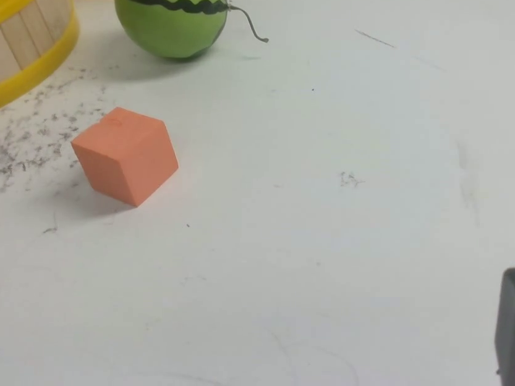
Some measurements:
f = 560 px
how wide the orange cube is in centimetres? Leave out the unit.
5.3
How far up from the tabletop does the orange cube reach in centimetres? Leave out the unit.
3.6
